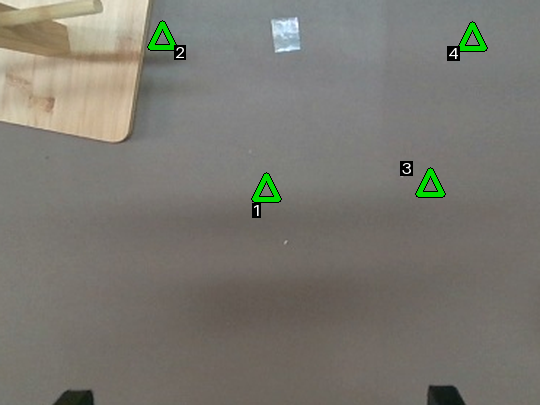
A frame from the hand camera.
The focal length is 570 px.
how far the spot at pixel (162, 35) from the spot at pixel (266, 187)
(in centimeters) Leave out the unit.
16.9

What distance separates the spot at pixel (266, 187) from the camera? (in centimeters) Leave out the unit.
53.9

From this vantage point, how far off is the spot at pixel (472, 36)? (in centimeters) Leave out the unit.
51.1

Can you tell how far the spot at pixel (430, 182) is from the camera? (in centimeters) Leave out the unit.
53.5

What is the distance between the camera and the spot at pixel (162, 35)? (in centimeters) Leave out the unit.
51.7

